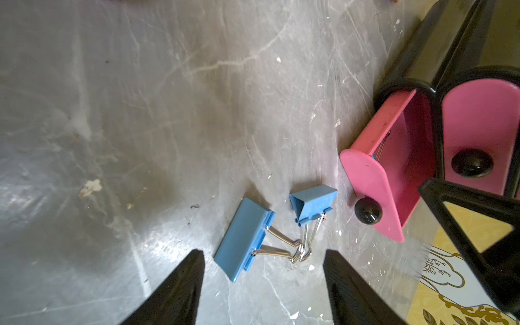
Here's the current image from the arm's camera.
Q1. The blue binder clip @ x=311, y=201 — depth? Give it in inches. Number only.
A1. 7

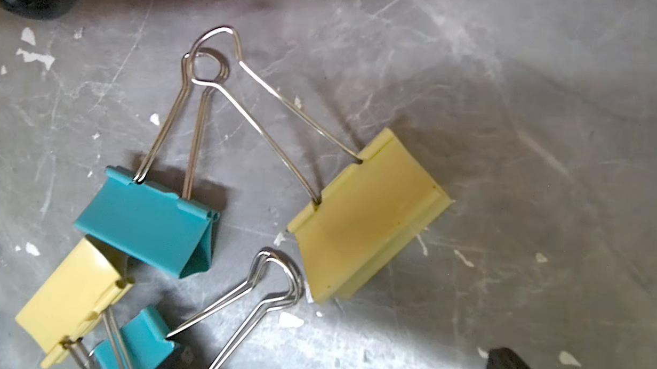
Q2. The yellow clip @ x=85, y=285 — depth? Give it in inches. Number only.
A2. 6

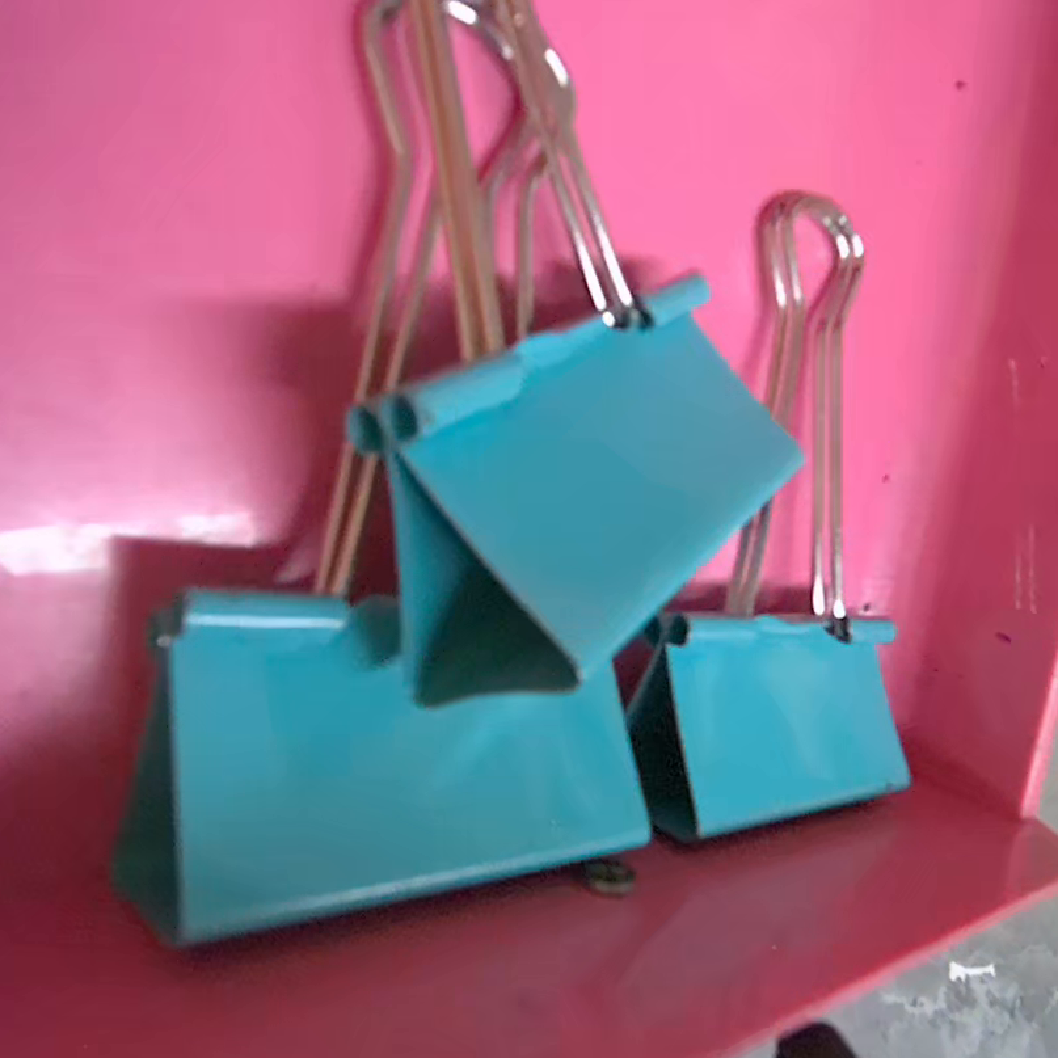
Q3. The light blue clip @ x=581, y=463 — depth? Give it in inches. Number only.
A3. 3

